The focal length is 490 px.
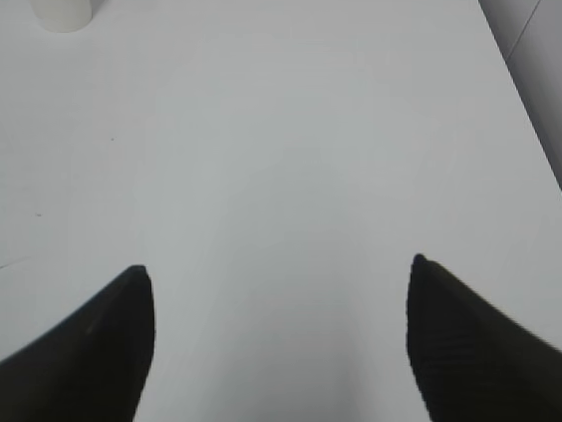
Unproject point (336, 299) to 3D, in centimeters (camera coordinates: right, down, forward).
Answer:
(3.9, 6.3, 35.1)

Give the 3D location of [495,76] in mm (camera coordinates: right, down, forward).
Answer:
(225, -141, 508)

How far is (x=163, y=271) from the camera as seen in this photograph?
1.161 feet

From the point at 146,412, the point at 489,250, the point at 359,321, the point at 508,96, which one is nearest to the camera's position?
the point at 146,412

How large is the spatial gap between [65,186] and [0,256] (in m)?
0.070

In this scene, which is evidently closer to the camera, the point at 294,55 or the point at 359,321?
the point at 359,321

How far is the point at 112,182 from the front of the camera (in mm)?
395

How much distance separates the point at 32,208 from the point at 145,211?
8.4 centimetres

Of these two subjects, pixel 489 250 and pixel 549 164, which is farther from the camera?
pixel 549 164

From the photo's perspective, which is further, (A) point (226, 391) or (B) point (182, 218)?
(B) point (182, 218)

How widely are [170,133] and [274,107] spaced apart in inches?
3.93

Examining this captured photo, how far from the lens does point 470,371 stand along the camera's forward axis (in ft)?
0.297

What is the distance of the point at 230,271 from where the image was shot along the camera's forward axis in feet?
1.173

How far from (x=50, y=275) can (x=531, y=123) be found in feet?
1.564

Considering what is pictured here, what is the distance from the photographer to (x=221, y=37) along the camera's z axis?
1.690ft

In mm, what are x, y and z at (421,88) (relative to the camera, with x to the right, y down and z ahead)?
(141, -124, 489)

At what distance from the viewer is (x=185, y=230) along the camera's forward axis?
1.228 feet

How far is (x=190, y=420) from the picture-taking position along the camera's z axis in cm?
30.0

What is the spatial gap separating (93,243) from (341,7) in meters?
0.389

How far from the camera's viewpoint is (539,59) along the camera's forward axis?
0.501 m

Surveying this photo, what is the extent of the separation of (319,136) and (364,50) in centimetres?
14.1

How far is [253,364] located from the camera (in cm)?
32.1

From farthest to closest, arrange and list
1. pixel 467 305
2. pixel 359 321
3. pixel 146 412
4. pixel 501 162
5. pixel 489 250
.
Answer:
pixel 501 162 → pixel 489 250 → pixel 359 321 → pixel 146 412 → pixel 467 305
